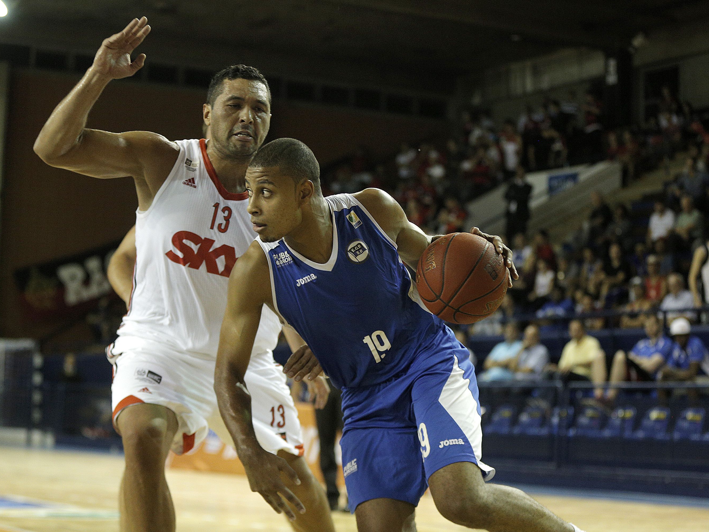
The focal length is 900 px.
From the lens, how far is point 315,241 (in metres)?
3.49

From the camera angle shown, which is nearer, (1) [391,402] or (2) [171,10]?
(1) [391,402]

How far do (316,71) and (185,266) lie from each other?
20400 millimetres

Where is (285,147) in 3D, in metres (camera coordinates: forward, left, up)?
(3.33, 0.26, 0.44)

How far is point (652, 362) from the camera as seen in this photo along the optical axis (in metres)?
9.44

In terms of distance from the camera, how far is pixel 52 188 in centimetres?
2151

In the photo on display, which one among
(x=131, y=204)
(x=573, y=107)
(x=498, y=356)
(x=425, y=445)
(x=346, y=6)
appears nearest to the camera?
(x=425, y=445)

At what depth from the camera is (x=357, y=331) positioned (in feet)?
11.4

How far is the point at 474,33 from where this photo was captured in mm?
19557

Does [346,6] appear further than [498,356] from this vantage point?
Yes

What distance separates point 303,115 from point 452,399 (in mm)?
21112

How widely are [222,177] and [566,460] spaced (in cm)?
660

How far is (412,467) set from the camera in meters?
3.43

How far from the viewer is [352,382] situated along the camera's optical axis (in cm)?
360

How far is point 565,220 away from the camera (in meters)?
14.8

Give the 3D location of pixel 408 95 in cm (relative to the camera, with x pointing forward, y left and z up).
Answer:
(2502, -150, 475)

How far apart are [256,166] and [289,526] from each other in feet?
14.4

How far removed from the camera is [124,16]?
19.4 meters

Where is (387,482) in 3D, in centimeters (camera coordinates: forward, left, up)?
(341, -13, -82)

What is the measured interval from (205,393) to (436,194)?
15.4 metres

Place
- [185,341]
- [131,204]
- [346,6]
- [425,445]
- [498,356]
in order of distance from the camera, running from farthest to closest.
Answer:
[131,204], [346,6], [498,356], [185,341], [425,445]

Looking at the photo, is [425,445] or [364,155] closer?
[425,445]

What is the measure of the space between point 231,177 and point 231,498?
5.72 meters
